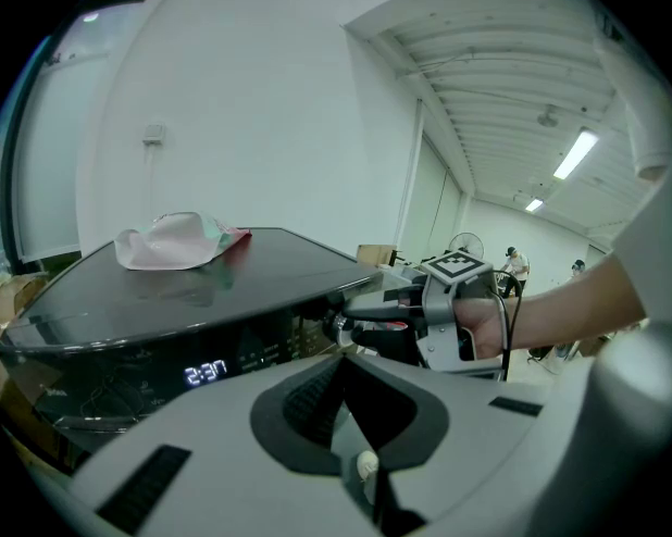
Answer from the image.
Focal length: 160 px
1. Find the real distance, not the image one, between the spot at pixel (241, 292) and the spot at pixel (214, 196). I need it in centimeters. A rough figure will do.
About 74 centimeters
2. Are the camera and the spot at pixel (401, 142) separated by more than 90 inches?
No
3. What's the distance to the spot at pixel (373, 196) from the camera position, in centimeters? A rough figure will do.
About 129 centimeters
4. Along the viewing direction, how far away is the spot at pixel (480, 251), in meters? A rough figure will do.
About 2.47 meters
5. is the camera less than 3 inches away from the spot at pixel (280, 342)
No
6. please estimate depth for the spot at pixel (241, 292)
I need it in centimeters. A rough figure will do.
About 16 centimeters
